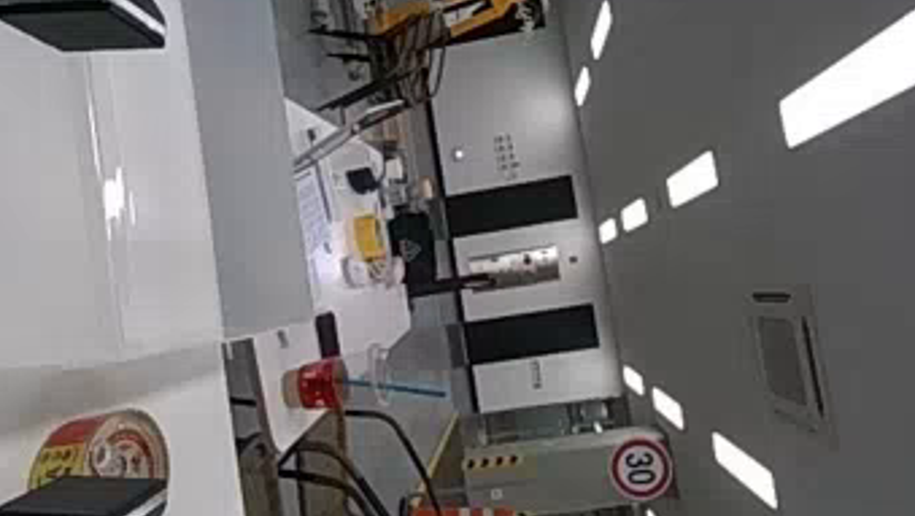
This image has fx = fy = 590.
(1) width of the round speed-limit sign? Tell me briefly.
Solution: Maybe 0.43 m.
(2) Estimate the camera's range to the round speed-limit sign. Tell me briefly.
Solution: Maybe 4.29 m.
